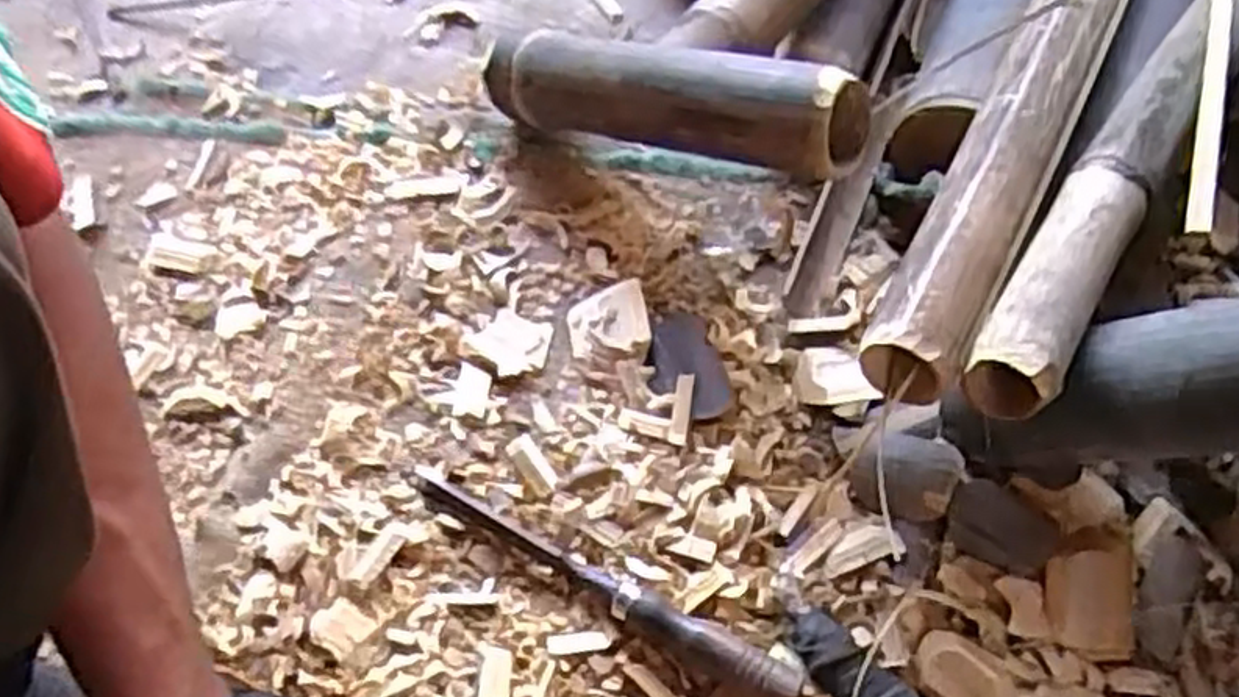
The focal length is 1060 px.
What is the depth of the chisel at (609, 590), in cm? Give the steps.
Opposite edges: (419, 495), (811, 696)
Actual size ≈ 23.9 cm
Apparent size = sqrt((811 - 419)^2 + (696 - 495)^2) = 441 px
Depth = focal length * actual size / apparent size = 1060 * 23.9 / 441 = 57.4 cm
